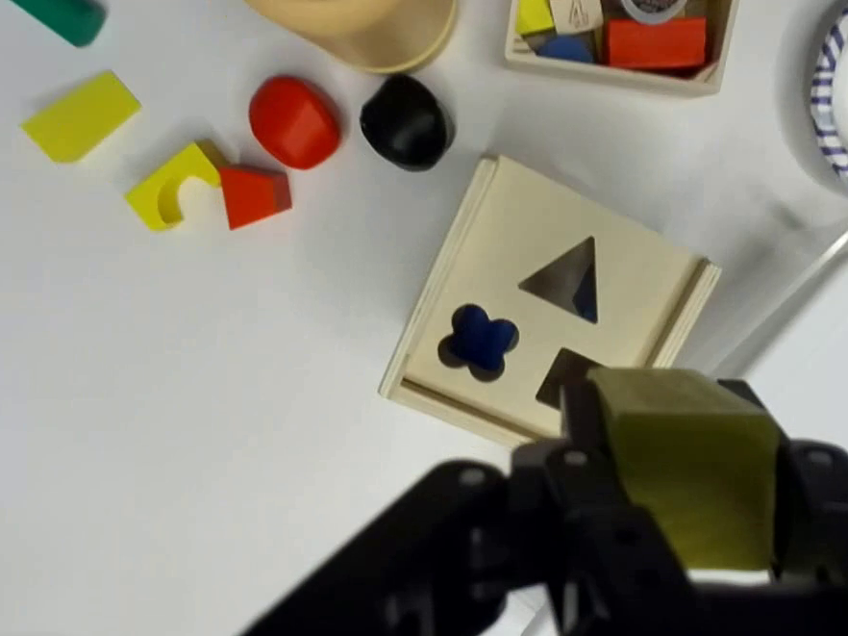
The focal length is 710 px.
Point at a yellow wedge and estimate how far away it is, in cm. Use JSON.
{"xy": [82, 115], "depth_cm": 45.5}
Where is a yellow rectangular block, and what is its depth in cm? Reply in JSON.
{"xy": [701, 482], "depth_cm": 13.3}
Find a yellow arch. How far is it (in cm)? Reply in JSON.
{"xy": [173, 184], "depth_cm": 46.1}
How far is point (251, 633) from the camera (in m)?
0.086
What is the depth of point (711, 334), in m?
0.518
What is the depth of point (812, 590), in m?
0.096
